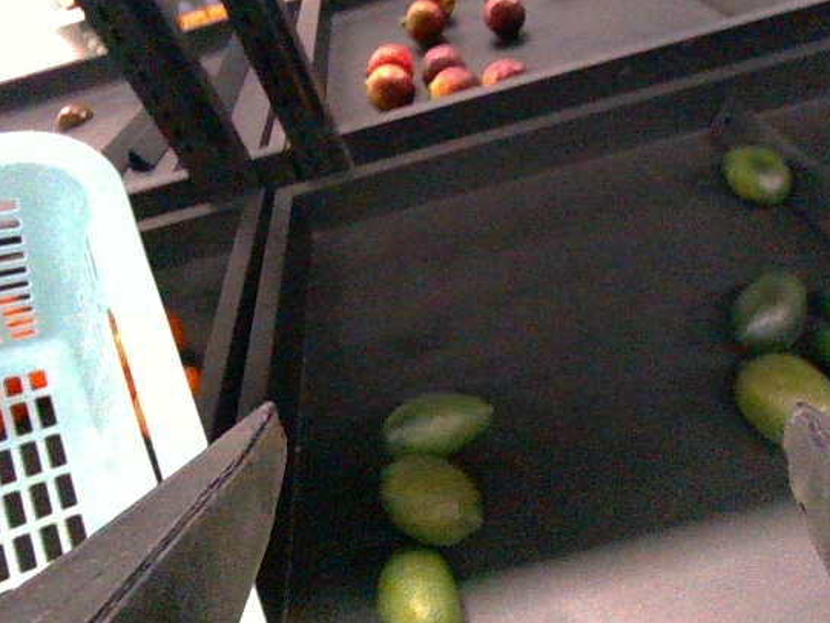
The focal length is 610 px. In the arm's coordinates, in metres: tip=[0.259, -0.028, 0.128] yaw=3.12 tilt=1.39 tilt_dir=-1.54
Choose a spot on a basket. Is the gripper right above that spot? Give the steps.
Basket: pixel (34, 361)
Spot straight below the gripper: below the image
Error right in the image ~ -0.320 m
Error up in the image ~ 0.185 m
Image right, in the arm's axes = (cos(yaw), sin(yaw)) = (cos(3.12), sin(3.12)) = (-1.000, 0.022)
Image up, in the arm's axes = (-sin(yaw), cos(yaw)) = (-0.022, -1.000)
Move = error right * image right + error up * image up = -0.320 * (-1.000, 0.022) + 0.185 * (-0.022, -1.000) = (0.316, -0.192) m
Goal = tip + move = (0.259, -0.028) + (0.316, -0.192) = (0.575, -0.220) m
Distance to move = sqrt(0.316**2 + (-0.192)**2) = 0.370 m
Lined up (within 0.02 m)? 0.370 >= 0.02, so no
